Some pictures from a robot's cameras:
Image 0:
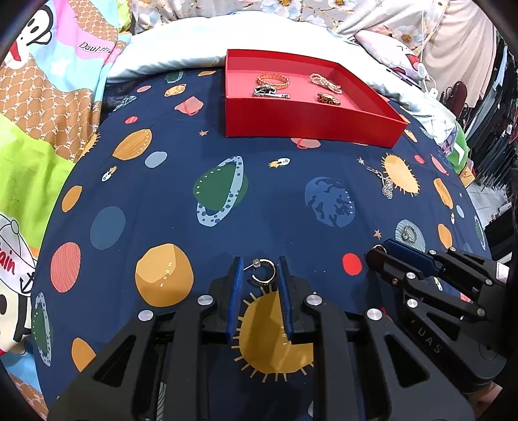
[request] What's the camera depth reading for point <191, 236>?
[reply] 0.144 m
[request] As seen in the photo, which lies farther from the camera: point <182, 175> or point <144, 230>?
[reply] point <182, 175>
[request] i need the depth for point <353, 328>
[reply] 0.063 m
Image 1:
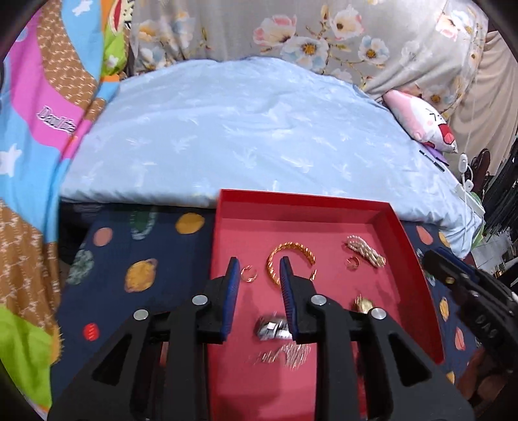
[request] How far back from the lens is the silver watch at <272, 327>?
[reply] 0.158 m
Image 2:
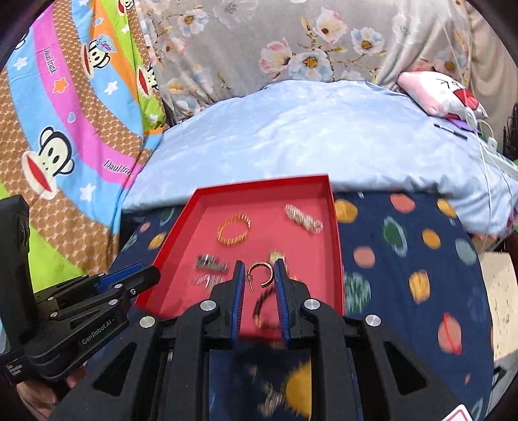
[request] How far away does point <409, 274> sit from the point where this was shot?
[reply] 0.196 m
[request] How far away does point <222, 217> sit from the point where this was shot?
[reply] 0.360 m
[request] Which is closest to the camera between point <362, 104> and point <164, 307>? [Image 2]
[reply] point <164, 307>
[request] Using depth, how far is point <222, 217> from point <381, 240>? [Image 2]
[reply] 0.268 m
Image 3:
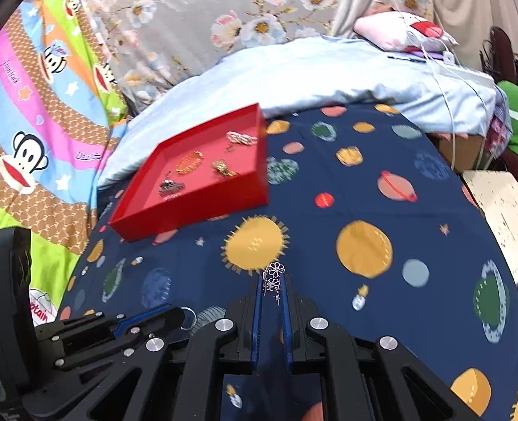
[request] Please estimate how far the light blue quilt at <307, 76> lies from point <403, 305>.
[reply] 0.558 m
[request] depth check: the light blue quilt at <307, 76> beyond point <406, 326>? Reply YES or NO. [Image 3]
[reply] YES
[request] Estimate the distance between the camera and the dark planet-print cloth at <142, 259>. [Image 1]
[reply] 0.193 m
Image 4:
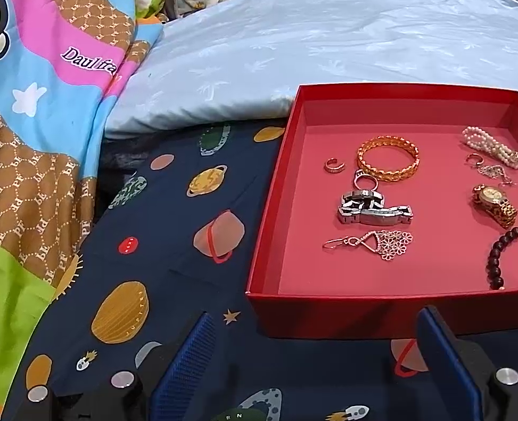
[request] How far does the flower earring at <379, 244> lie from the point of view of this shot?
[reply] 0.212 m
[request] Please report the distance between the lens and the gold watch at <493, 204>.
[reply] 0.196 m
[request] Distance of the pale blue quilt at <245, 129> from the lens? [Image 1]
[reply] 0.335 m
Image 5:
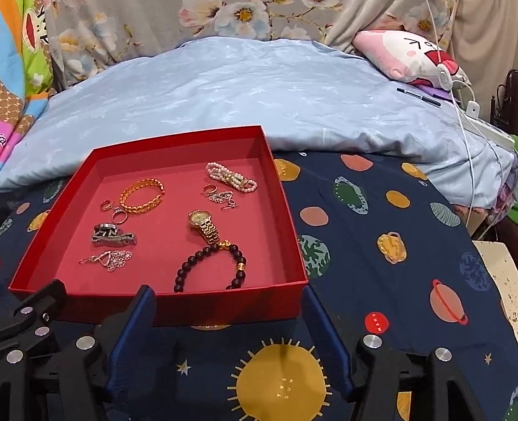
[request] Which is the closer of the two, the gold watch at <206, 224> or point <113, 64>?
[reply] the gold watch at <206, 224>
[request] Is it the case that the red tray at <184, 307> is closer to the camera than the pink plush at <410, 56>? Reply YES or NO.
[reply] YES
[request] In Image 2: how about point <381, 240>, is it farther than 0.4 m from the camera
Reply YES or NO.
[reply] NO
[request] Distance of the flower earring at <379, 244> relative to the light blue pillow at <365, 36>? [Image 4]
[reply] 0.394 m
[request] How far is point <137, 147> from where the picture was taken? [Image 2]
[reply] 0.588 m
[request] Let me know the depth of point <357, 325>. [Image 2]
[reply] 0.067 m
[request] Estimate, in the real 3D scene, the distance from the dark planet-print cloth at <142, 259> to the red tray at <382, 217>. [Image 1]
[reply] 0.327 m
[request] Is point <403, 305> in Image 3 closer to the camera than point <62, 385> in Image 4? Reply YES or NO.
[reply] YES
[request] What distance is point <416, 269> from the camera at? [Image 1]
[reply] 0.184 m
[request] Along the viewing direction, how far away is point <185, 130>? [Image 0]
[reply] 0.206 m
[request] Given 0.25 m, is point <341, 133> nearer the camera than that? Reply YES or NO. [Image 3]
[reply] NO
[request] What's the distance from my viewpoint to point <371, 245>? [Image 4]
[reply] 0.214 m
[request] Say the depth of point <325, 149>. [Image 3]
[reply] 0.300 m
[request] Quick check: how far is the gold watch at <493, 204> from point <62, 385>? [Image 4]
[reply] 0.345 m
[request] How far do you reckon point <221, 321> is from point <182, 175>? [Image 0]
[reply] 0.141 m
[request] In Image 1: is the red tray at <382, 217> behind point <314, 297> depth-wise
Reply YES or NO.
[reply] YES
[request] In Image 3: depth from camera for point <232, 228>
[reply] 0.253 m
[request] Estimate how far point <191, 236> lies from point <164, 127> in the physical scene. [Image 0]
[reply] 0.152 m
